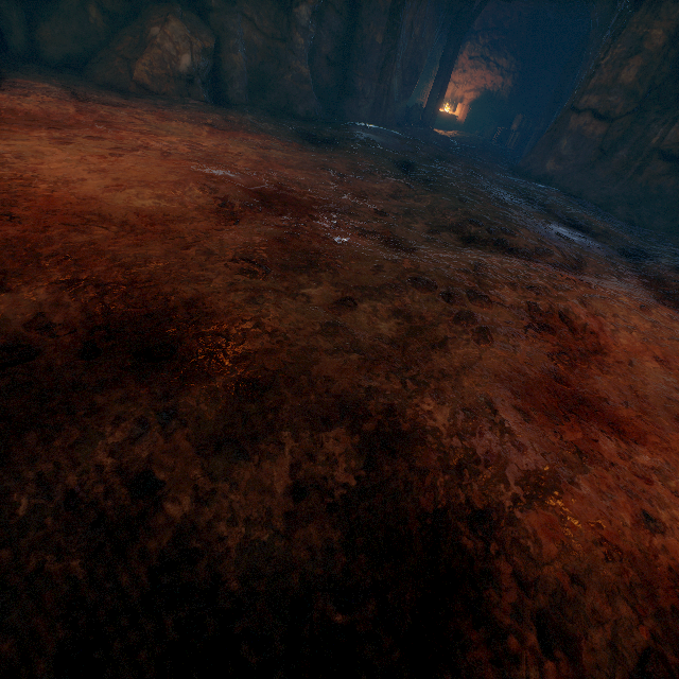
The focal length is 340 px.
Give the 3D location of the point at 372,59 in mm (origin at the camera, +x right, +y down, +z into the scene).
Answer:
(925, -7739, 9398)

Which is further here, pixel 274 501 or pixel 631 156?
pixel 631 156

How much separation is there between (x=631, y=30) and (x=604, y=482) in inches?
399

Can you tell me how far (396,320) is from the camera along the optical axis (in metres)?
2.15

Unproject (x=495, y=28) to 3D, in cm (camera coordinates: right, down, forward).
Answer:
(680, -1353, 1475)

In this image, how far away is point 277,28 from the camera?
26.4ft

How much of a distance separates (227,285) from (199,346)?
0.52 m

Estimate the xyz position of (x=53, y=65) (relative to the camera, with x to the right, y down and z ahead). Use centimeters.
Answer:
(-532, -510, 631)

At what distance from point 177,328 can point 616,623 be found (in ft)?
6.87

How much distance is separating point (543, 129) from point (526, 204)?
31.2ft

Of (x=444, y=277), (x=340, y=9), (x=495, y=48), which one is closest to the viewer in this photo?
(x=444, y=277)

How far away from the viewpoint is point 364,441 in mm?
1444

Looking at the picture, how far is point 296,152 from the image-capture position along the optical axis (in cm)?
518

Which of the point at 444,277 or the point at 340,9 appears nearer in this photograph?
the point at 444,277

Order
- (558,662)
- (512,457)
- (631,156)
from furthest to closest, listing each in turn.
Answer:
(631,156) → (512,457) → (558,662)

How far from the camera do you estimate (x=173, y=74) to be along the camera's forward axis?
249 inches

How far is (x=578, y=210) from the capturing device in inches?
273

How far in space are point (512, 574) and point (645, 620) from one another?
45 centimetres

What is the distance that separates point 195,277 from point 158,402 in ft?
3.01

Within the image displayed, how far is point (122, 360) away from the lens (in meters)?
1.54

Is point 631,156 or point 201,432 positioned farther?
point 631,156

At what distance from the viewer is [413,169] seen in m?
6.34

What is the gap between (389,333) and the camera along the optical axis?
80.2 inches
